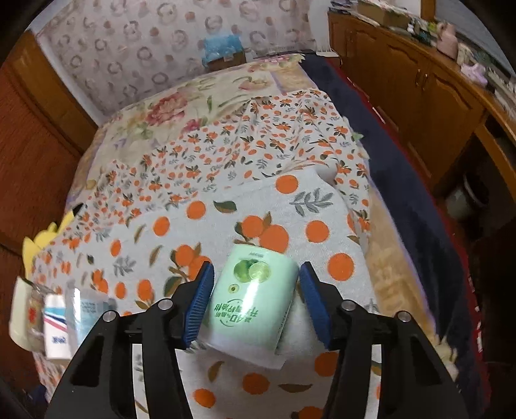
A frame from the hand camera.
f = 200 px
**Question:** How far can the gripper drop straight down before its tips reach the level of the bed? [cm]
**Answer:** 2.2 cm

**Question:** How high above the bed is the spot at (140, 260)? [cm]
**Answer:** 0.0 cm

